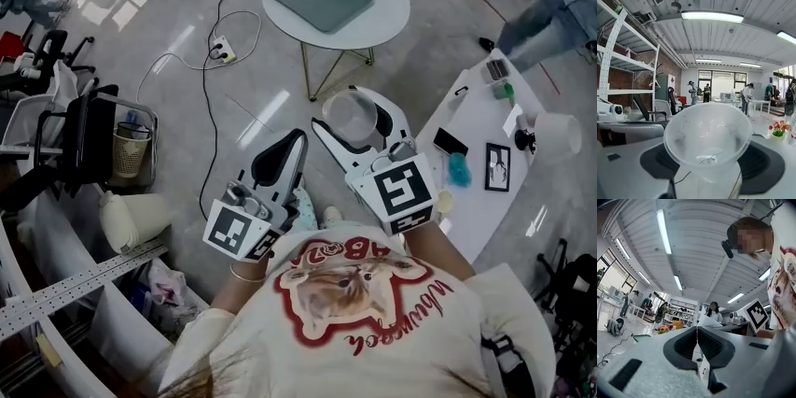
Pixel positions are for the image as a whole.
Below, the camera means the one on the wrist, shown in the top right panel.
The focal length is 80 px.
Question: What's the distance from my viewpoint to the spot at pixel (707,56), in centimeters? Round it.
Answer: Somewhere near 392 cm.

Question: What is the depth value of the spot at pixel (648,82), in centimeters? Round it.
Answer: Around 236 cm.

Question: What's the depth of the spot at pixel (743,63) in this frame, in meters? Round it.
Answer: 3.37 m.

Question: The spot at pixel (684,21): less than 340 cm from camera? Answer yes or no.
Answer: yes

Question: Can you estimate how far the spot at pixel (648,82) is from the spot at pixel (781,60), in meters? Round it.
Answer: That's roughly 6.02 m.

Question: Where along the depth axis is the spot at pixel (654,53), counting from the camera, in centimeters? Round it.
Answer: Its depth is about 242 cm.

